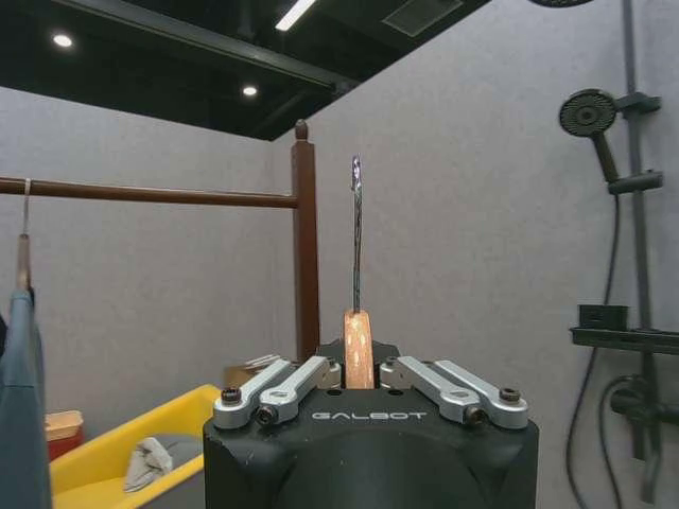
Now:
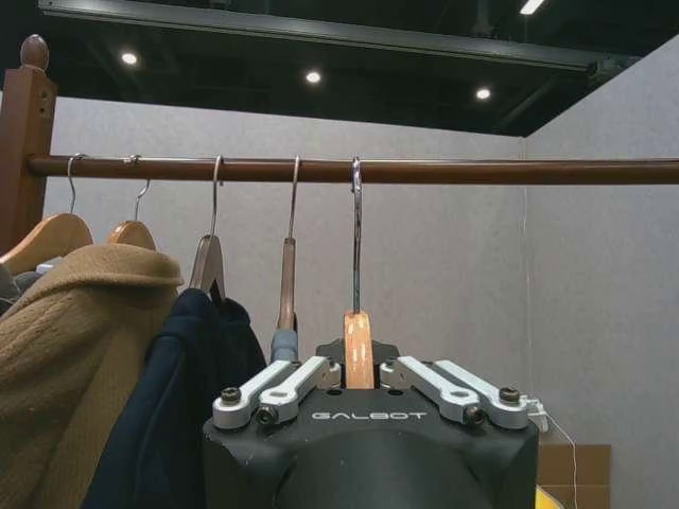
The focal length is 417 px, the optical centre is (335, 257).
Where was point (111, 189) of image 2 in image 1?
out of view
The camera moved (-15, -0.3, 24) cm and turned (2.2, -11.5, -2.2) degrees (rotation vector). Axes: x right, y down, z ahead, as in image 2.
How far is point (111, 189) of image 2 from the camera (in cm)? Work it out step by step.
Same point in image 1: out of view, so can't triangulate
Depth by eye ~ 187.8 cm
